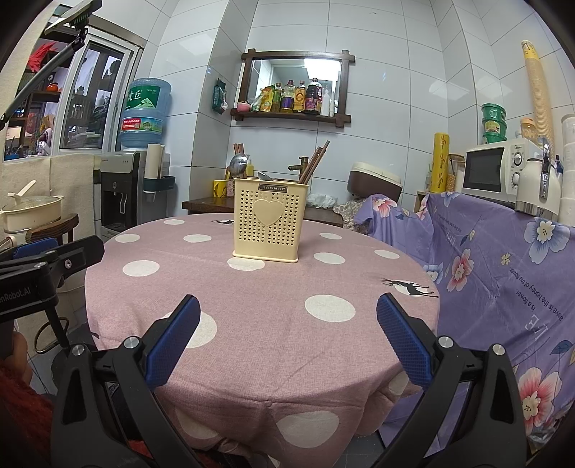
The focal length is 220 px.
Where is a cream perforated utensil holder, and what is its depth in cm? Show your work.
Position in the image: (270, 210)
Edge pixels: (234, 216), (302, 223)
Size in the image = sqrt((302 - 234)^2 + (223 - 216)^2) = 68 px
True size: about 13.0 cm
Distance from the camera = focal length * true size / size in the image = 220 * 13.0 / 68 = 42.1 cm
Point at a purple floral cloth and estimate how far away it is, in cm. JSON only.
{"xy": [478, 239], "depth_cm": 53.7}
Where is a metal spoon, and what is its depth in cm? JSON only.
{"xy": [238, 163], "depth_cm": 40.3}
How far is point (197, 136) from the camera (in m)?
1.048
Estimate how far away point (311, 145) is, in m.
1.303
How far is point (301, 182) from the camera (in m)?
0.459
